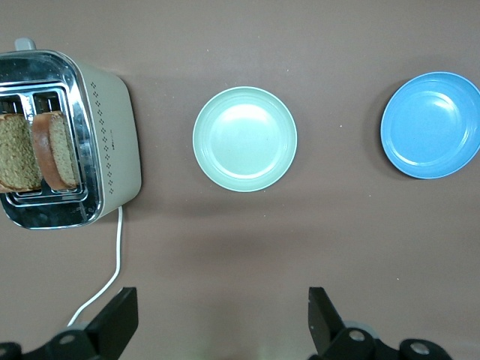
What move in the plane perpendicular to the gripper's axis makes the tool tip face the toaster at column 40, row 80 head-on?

Needs 261 mm to the left and 180 mm up to point at the toaster at column 40, row 80.

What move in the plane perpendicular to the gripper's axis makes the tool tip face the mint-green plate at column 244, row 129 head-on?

Needs 13 mm to the right and 131 mm up to point at the mint-green plate at column 244, row 129.

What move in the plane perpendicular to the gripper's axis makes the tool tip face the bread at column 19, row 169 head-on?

Needs 301 mm to the left and 61 mm up to point at the bread at column 19, row 169.

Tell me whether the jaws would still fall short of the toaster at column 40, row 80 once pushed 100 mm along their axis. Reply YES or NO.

YES

